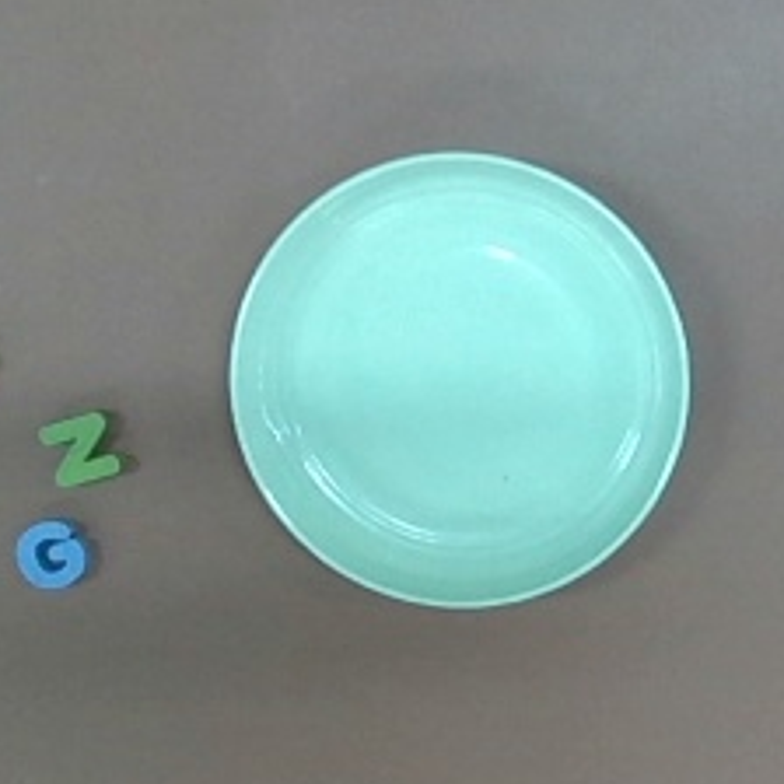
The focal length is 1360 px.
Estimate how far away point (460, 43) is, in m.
0.585
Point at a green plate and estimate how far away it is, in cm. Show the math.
Pixel: (460, 351)
Endpoints: (232, 381), (687, 381)
Span in pixels = 687 − 232 = 455 px
Physical span ≈ 19.7 cm
Depth = focal length × physical span / span in pixels = 1360 × 19.7 / 455 = 58.9 cm
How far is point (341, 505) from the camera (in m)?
0.609
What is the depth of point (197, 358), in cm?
60.7
